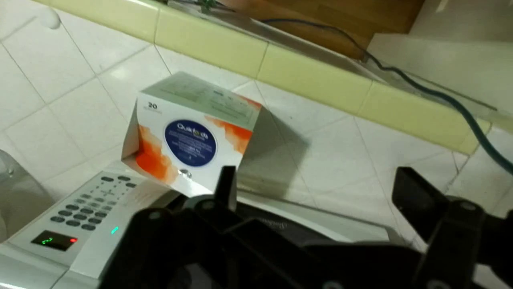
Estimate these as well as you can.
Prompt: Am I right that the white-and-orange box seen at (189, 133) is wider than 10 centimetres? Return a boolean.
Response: True

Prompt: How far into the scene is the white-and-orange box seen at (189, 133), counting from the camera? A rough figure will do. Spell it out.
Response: Thirty-four centimetres.

